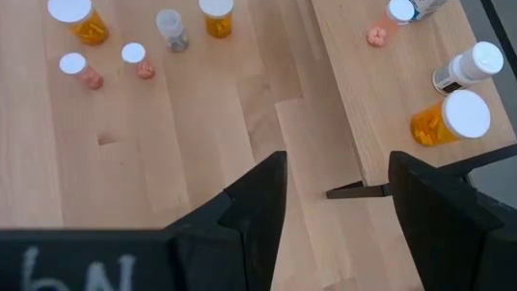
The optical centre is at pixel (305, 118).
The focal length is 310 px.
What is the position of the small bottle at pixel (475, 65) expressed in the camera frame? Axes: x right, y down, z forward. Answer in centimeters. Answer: (16.7, -5.1, 30.3)
